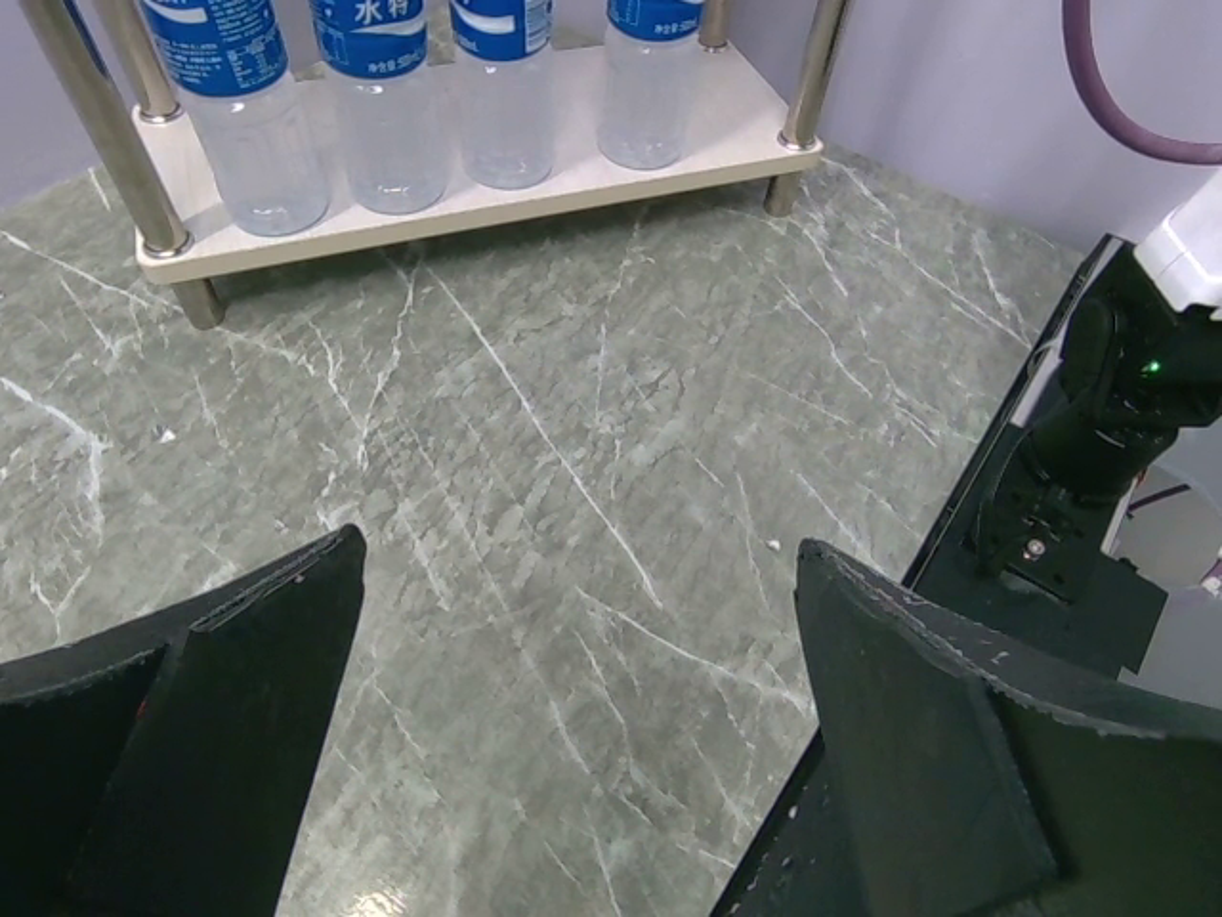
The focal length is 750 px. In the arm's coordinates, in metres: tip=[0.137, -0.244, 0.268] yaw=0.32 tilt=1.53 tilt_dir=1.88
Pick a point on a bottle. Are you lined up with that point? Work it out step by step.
Bottle: at (222, 46)
Going straight down, the gripper lands at: (551, 825)
Gap right in the image ~ -0.196 m
Gap up in the image ~ 0.330 m
Image right, in the arm's axes = (cos(yaw), sin(yaw)) = (cos(0.32), sin(0.32)) = (0.949, 0.315)
Image up, in the arm's axes = (-sin(yaw), cos(yaw)) = (-0.315, 0.949)
Move = gap right * image right + gap up * image up = -0.196 * (0.949, 0.315) + 0.330 * (-0.315, 0.949) = (-0.290, 0.251) m
Goal = tip + move = (0.137, -0.244) + (-0.290, 0.251) = (-0.153, 0.007) m
Length of the move = sqrt((-0.290)**2 + 0.251**2) = 0.384 m
Lined up (within 0.02 m)? 0.384 >= 0.02, so no
